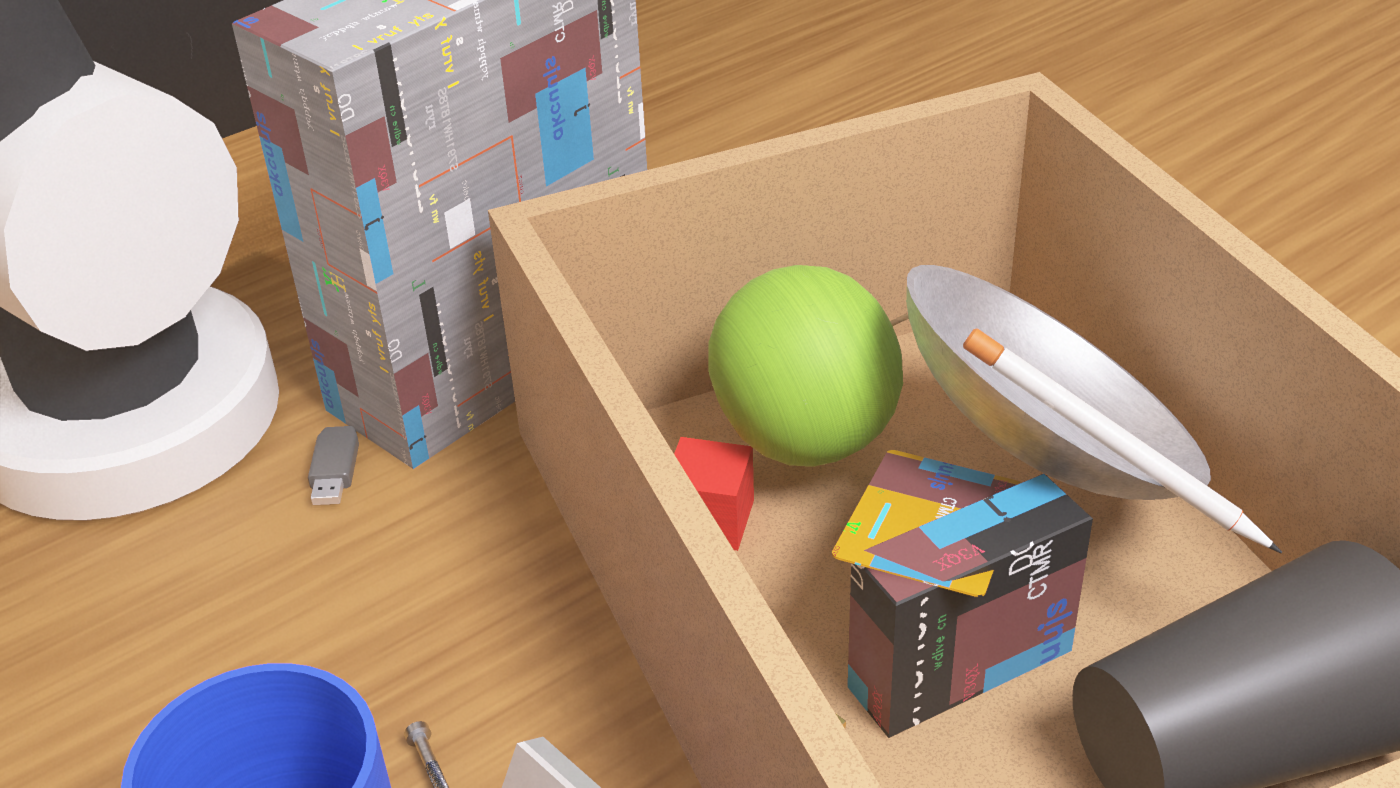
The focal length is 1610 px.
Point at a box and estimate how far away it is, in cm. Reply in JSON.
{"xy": [961, 634], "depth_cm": 56.8}
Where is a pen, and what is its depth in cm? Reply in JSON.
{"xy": [1114, 437], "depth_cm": 56.1}
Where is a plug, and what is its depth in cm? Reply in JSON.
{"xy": [332, 464], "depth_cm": 70.4}
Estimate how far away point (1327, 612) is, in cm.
52.9
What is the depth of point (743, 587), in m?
0.48
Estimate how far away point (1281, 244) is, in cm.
82.2
